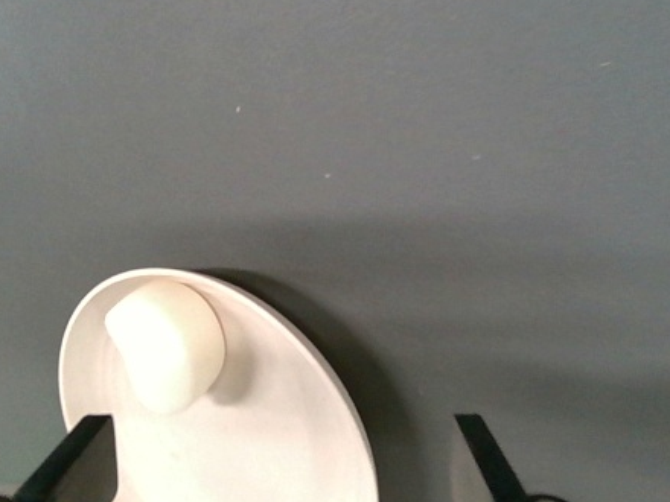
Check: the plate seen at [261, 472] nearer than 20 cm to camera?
no
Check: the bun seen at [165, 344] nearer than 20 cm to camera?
no
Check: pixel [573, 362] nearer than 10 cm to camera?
no
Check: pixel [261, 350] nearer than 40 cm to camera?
yes
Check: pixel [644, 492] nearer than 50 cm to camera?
yes
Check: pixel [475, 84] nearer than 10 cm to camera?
no
